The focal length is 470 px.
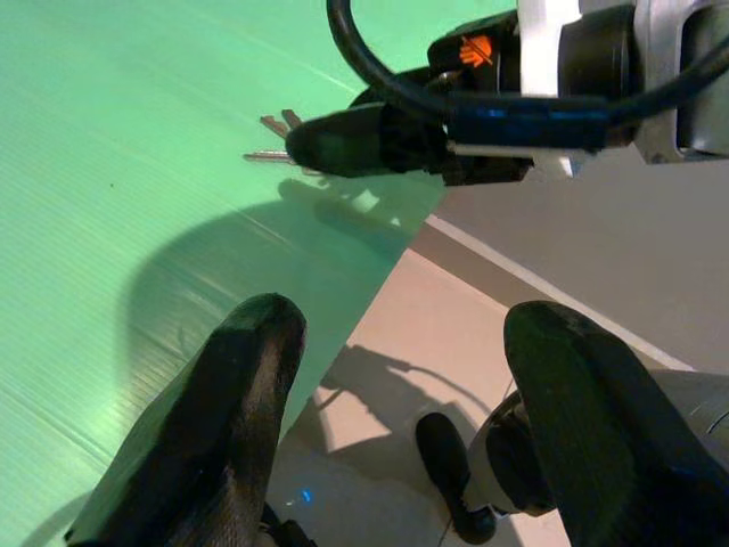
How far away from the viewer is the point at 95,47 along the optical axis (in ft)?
0.923

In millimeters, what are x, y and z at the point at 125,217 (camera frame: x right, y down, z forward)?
(-119, -28, 228)

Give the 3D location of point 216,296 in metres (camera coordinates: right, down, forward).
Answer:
(-0.070, 0.011, 0.217)

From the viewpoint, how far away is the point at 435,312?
0.850 metres

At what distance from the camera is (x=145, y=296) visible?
0.691 ft

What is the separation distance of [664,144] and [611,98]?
23mm

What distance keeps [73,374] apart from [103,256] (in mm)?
56

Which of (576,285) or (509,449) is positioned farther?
(576,285)

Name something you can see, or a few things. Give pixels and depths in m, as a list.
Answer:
- keys (272, 157): 0.259 m

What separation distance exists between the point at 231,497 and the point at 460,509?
72.7 centimetres

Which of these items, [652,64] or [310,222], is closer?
[652,64]

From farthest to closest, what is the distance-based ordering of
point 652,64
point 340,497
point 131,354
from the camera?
point 340,497 → point 131,354 → point 652,64

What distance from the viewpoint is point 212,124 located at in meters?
0.265

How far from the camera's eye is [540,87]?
147mm

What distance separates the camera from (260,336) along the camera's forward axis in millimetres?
79

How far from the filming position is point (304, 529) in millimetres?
694

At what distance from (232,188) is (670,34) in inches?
7.73

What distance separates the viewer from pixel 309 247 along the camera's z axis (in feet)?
0.779
